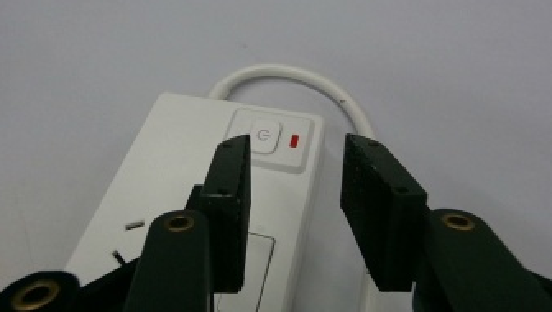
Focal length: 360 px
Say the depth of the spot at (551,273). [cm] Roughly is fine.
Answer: ~15 cm.
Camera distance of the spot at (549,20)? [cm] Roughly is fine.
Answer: ~22 cm.
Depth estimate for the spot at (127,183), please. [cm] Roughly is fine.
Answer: ~15 cm.
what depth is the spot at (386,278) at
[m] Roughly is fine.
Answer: ~0.08 m.
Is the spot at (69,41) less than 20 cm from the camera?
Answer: No.
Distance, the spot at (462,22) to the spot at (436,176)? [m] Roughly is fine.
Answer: ~0.12 m.
